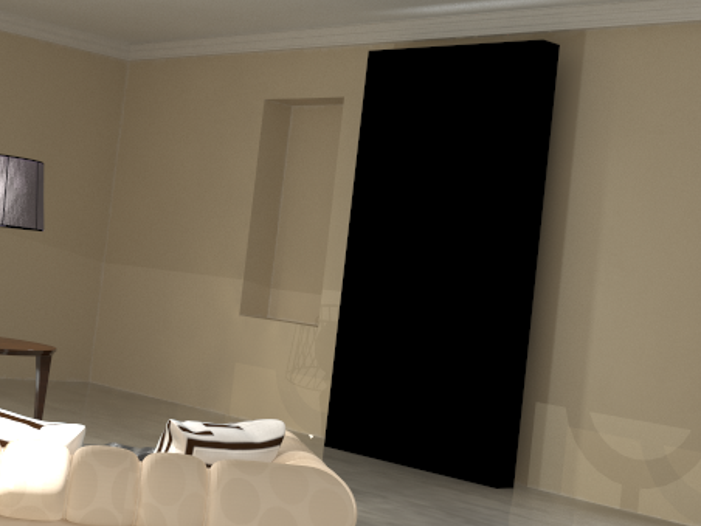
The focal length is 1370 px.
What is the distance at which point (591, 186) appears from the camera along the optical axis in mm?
6657

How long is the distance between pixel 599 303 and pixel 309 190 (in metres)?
2.39

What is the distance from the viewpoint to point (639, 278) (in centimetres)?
643

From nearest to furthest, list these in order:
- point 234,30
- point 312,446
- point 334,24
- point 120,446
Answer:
point 120,446
point 312,446
point 334,24
point 234,30

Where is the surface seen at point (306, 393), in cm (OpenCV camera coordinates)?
(-26, 74, 791)

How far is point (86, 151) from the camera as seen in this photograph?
926 centimetres

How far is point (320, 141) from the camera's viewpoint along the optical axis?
27.4 ft

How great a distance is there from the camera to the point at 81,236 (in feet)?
30.5

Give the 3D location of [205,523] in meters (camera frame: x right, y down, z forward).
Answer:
(-0.24, 0.43, 2.29)

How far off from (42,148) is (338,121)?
2.12 meters

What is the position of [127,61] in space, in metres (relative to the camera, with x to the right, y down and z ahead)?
(-1.55, -1.41, 9.46)

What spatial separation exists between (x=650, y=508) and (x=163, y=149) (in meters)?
4.22

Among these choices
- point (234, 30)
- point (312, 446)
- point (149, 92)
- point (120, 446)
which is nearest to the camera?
point (120, 446)

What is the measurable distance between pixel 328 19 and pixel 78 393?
2.82 metres

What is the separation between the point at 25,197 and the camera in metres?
4.91

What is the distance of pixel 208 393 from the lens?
27.9 ft

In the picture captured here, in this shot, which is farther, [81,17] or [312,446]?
[81,17]

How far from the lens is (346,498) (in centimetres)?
232

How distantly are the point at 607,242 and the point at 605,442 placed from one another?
931 millimetres

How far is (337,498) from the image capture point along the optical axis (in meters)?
2.31

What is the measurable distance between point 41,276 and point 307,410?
7.56 feet

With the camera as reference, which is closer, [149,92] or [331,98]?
[331,98]

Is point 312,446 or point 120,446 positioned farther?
point 312,446
